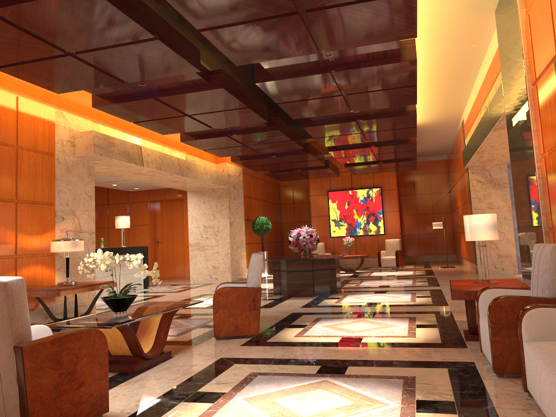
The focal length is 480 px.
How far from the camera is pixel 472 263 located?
13.2 m

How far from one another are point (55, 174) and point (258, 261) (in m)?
4.17

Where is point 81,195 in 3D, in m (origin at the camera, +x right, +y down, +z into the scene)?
(-3.44, 0.10, 8.42)

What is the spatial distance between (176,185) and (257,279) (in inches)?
312

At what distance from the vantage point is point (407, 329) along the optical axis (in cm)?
560

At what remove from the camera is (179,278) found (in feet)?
52.9

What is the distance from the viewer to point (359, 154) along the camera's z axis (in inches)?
504

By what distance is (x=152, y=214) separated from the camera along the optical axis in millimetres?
16412

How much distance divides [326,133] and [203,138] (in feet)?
8.41

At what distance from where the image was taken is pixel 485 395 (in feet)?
10.6

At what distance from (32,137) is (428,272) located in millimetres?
10742

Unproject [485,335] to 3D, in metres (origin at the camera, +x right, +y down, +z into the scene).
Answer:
(1.64, 1.15, 3.80)

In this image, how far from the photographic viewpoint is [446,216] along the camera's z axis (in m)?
18.9

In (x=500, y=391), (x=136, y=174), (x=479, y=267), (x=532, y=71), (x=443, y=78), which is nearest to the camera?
(x=500, y=391)

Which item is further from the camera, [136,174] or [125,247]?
[125,247]

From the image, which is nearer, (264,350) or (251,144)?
(264,350)

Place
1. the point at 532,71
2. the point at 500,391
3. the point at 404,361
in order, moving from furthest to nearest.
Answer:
the point at 532,71
the point at 404,361
the point at 500,391

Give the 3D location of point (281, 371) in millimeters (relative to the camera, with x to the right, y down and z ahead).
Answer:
(30, 1540, 4074)

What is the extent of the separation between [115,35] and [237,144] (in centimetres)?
587

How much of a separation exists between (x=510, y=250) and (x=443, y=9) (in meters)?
7.42

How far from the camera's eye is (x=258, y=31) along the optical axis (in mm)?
5034

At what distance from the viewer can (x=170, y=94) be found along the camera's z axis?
23.0 feet
